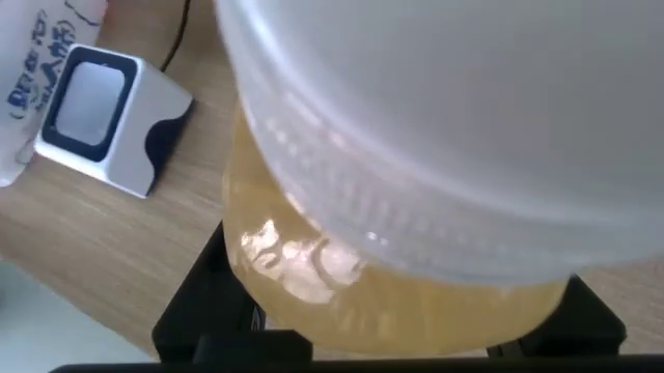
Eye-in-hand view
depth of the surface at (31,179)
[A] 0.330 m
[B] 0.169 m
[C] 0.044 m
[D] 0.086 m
[A]
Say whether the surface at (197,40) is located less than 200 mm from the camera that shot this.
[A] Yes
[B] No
[B]
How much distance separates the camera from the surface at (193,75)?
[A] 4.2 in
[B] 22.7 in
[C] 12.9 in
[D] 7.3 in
[C]
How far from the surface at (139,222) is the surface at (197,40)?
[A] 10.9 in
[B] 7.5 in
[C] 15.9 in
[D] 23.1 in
[B]
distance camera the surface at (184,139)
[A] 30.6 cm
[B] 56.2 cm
[A]
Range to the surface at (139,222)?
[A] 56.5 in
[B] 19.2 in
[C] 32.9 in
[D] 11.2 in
[D]
